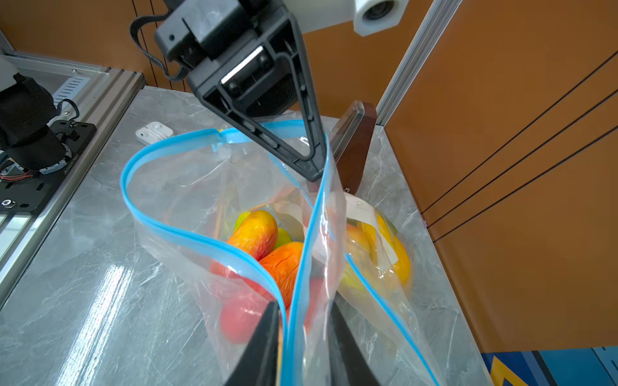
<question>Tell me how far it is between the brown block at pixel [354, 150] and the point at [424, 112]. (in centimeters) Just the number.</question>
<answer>31</answer>
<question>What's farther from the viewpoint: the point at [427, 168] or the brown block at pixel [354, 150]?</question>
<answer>point at [427, 168]</answer>
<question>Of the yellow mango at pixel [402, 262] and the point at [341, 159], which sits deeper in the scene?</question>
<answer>point at [341, 159]</answer>
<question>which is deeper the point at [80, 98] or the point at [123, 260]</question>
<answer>point at [80, 98]</answer>
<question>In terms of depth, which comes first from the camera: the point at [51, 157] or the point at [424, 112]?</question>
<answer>point at [51, 157]</answer>
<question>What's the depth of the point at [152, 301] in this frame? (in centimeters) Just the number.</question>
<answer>31</answer>
